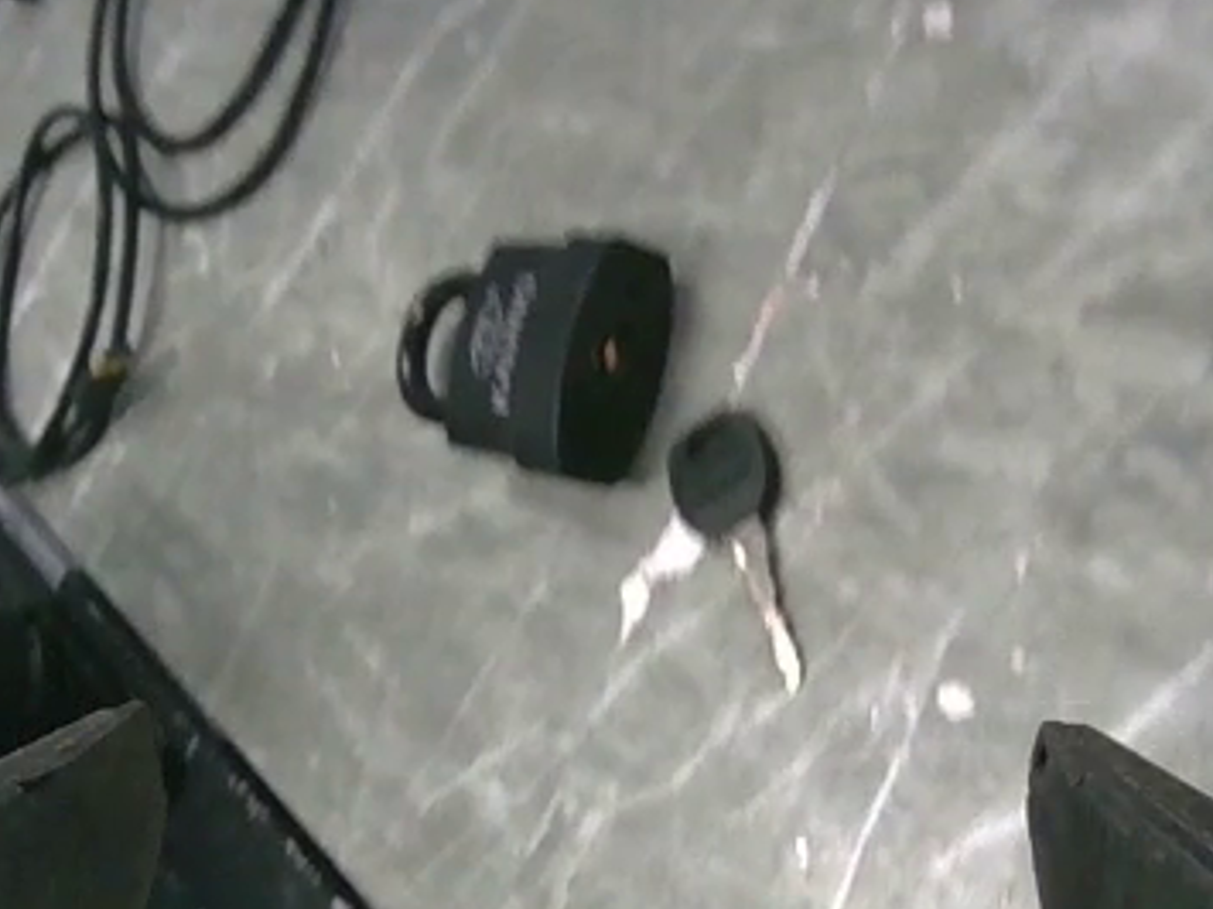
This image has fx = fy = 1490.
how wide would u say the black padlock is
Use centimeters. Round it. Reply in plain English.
It's about 5 cm across.
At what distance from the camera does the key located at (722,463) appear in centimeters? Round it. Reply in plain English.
33 cm, roughly.
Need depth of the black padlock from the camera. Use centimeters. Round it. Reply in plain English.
It's 34 cm away.
